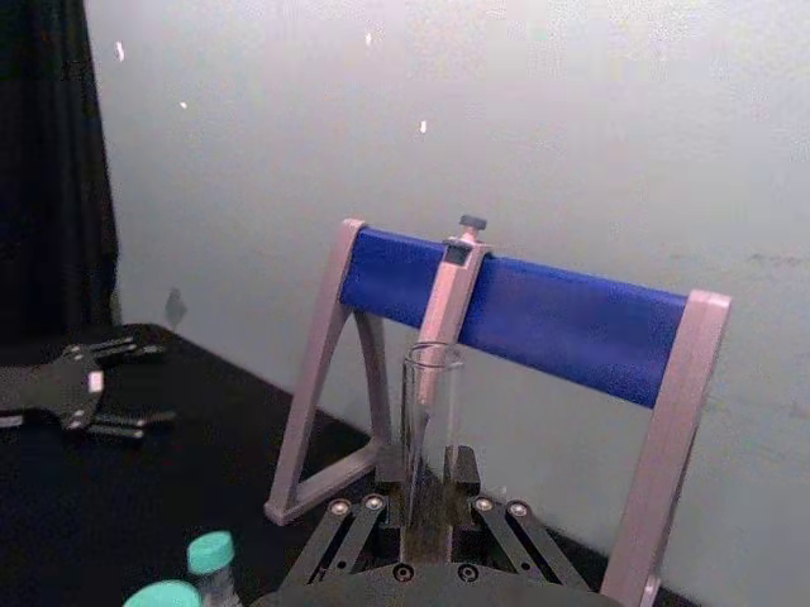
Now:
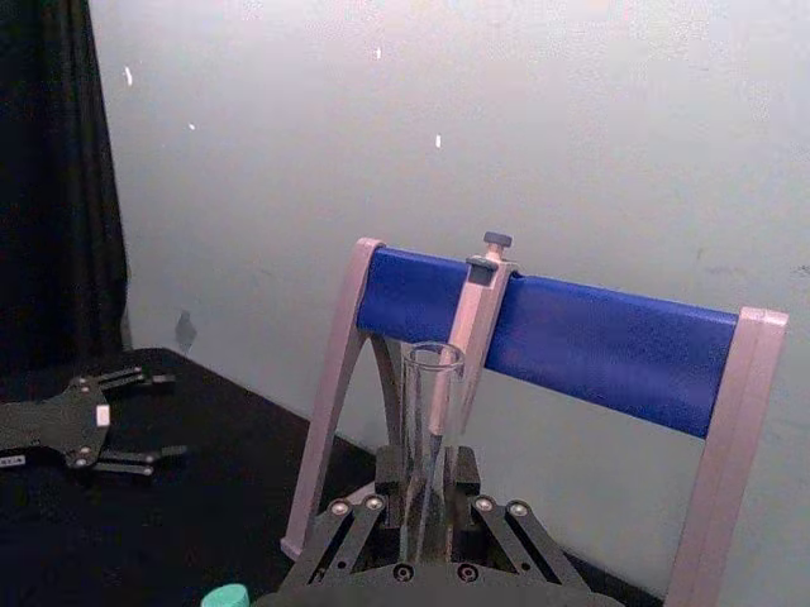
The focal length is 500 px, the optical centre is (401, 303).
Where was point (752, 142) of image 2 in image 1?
[714, 136]
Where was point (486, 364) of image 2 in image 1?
[459, 339]
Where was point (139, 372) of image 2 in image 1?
[131, 342]
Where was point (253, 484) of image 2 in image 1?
[239, 453]
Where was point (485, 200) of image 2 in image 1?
[466, 185]
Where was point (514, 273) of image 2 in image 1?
[487, 255]
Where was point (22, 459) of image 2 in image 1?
[19, 420]
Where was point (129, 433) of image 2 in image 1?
[121, 398]
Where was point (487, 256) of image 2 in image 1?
[463, 237]
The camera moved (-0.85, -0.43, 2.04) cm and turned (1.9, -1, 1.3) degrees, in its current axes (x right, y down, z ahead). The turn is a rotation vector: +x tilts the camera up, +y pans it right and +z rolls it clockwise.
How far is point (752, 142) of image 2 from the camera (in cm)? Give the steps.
Same point in image 1: (714, 136)
Lens distortion: small
With the camera's turn undone = (714, 136) rotated by (-1.9, 1, -1.3) degrees = (719, 145)
Disparity in x = 719 - 752 = -33 px
Pixels from centre = 719 - 401 = 318 px
Depth = (focal length * move right - pixels from centre * move ahead) / disparity = (500 * (-0.85) - 318 * 2.04) / (-33) = (-425 - 648.72) / (-33) = -1073.72 / (-33) = 32.5 cm
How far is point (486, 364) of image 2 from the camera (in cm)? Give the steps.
Same point in image 1: (459, 339)
Lens distortion: small
With the camera's turn undone = (459, 339) rotated by (-1.9, 1, -1.3) degrees = (469, 354)
Disparity in x = 469 - 486 = -17 px
Pixels from centre = 469 - 401 = 68 px
Depth = (focal length * move right - pixels from centre * move ahead) / disparity = (500 * (-0.85) - 68 * 2.04) / (-17) = (-425 - 138.72) / (-17) = -563.72 / (-17) = 33.2 cm
